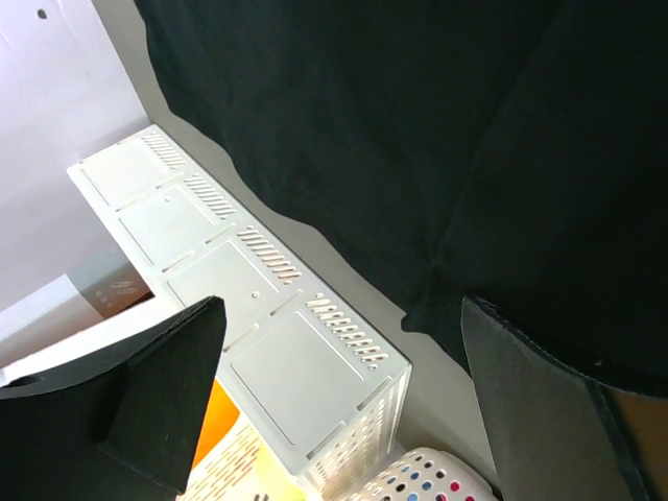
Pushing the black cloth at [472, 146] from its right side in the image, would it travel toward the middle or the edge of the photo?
the middle
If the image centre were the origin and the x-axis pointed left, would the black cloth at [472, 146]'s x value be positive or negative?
negative
